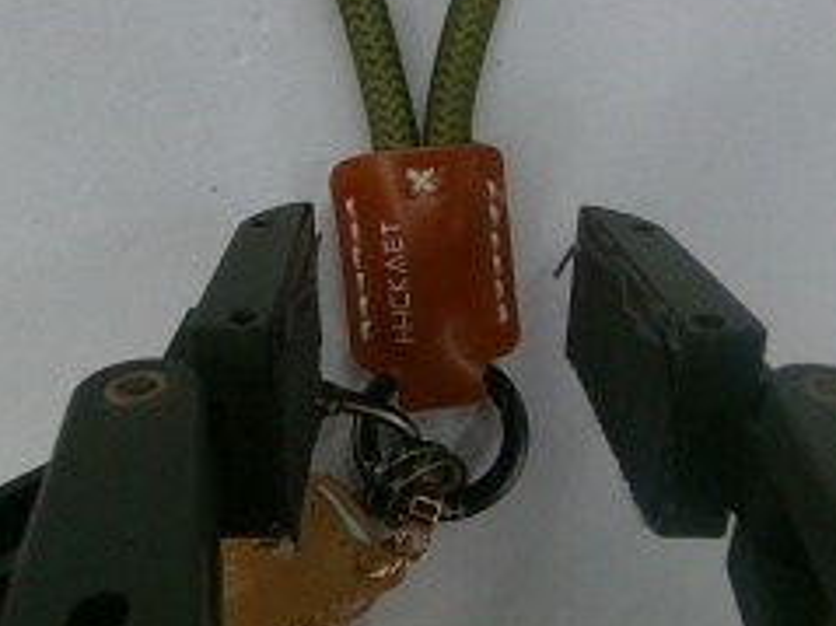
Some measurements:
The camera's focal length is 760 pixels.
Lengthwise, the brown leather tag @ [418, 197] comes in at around four centimetres.
